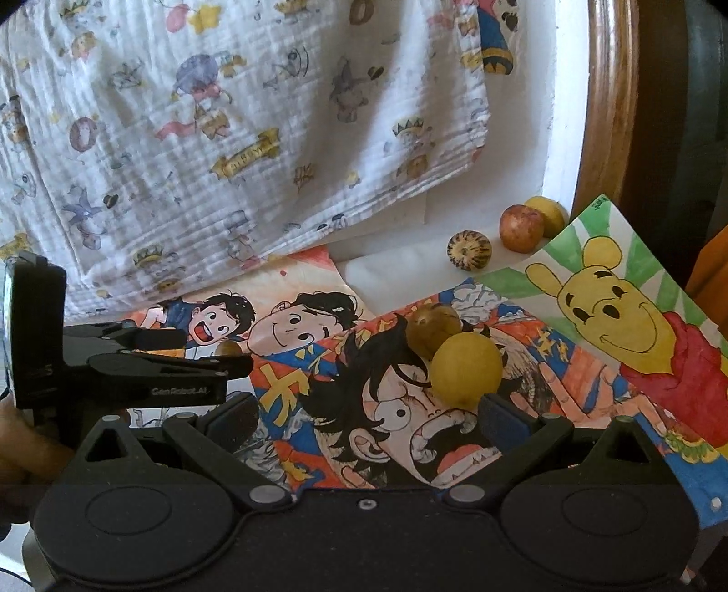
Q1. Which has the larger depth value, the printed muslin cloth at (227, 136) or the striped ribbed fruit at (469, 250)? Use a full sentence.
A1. Of the printed muslin cloth at (227, 136) and the striped ribbed fruit at (469, 250), the more distant from the viewpoint is the striped ribbed fruit.

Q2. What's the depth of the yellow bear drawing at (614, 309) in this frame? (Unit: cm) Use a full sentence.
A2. Measured from the camera, the yellow bear drawing at (614, 309) is 32.1 cm away.

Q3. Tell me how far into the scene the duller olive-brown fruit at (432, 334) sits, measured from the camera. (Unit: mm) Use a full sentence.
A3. Looking through the camera, the duller olive-brown fruit at (432, 334) is about 275 mm away.

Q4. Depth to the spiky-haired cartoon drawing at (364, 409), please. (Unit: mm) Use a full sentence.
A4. The distance between the lens and the spiky-haired cartoon drawing at (364, 409) is 261 mm.

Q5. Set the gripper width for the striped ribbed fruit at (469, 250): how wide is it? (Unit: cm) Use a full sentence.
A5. For the striped ribbed fruit at (469, 250), the width is 5.3 cm.

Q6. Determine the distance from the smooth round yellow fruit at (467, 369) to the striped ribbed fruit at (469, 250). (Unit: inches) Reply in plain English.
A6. Straight-line distance, the smooth round yellow fruit at (467, 369) to the striped ribbed fruit at (469, 250): 7.1 in.

